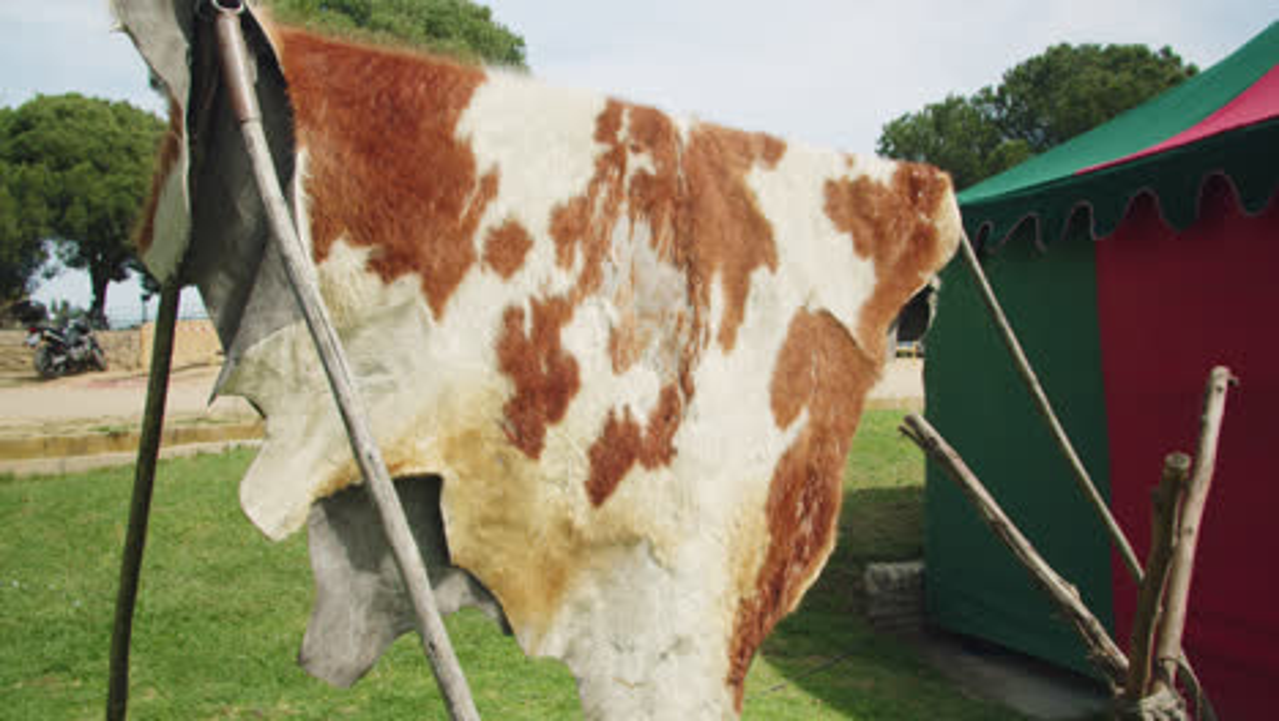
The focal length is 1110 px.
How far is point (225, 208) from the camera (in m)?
2.719
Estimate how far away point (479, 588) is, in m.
2.819
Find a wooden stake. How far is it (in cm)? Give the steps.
Location: (1050, 413)
Opposite edges: (960, 241), (1138, 580)
Apparent size = √((1138 - 960)² + (580 - 241)²) = 383 px
True size ≈ 128.1 cm
Distance = focal length × true size / apparent size = 1110 × 128.1 / 383 = 371.3 cm
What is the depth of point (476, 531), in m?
2.761
